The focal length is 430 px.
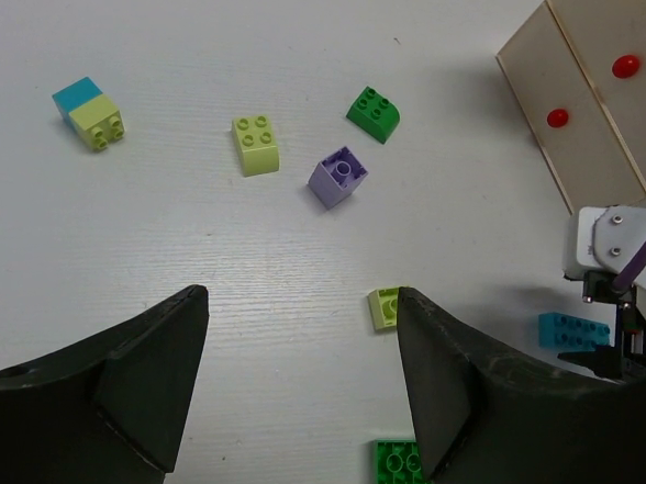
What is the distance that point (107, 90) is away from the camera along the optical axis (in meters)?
0.369

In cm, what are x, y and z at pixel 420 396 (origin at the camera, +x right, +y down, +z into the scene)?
(2.6, 4.2, 11.5)

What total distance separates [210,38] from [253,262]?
0.227 meters

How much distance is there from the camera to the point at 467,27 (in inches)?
20.41

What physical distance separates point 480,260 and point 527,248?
0.060 m

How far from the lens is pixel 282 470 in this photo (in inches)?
12.38

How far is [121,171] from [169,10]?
17.7 centimetres

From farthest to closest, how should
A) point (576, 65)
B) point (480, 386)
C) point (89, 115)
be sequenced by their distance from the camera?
1. point (576, 65)
2. point (89, 115)
3. point (480, 386)

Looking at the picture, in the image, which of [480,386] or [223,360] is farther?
[223,360]

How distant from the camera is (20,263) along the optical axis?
309 mm

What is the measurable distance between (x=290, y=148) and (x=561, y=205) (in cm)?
30.3

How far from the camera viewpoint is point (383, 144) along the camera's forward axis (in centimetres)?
43.2

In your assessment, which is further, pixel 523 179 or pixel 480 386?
pixel 523 179

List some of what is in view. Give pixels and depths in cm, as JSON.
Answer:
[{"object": "blue-and-yellow-green stacked brick", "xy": [89, 112], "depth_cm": 32.6}]

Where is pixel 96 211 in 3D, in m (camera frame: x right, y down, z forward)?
(-0.179, -0.024, 0.336)

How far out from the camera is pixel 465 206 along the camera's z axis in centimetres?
43.5

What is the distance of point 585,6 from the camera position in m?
0.410

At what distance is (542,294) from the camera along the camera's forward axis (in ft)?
1.403
